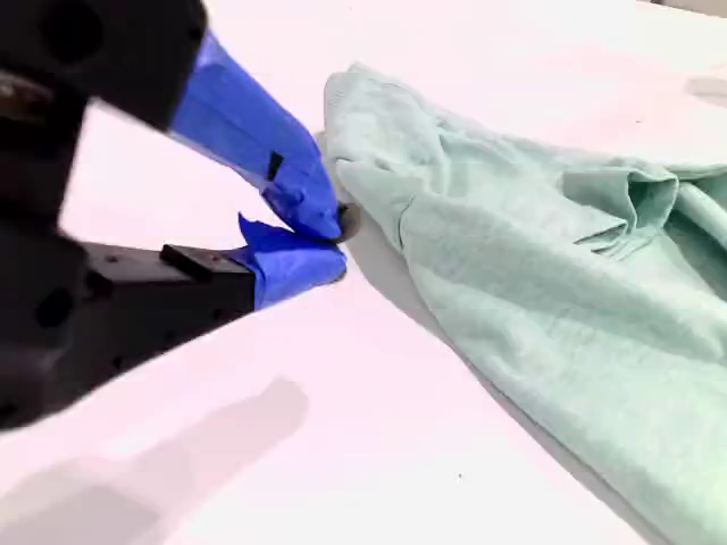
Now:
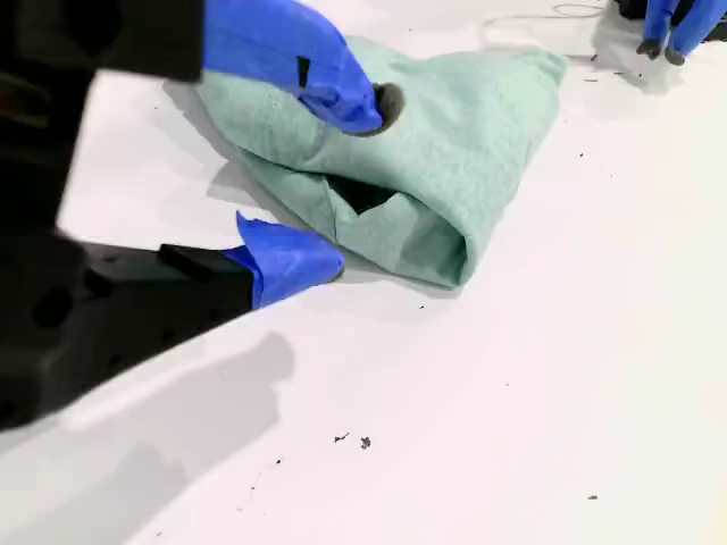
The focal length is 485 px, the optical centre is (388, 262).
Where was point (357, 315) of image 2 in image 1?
[587, 500]
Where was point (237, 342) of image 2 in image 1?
[421, 512]
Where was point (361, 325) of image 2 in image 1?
[595, 520]
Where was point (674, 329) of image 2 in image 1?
out of view
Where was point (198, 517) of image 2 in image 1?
out of view
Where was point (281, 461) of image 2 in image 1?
out of view
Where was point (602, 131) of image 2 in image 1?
out of view
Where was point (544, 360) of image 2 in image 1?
out of view
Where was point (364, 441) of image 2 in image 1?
out of view
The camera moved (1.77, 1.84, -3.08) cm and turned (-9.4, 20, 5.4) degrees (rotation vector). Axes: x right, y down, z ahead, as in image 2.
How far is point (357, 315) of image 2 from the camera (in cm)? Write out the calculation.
In image 1: (587, 500)
Lens distortion: too large to triangulate
Depth by eye ≈ 16.7 cm
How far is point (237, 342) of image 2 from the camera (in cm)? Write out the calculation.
In image 1: (421, 512)
Lens distortion: too large to triangulate
Depth by eye ≈ 15.2 cm
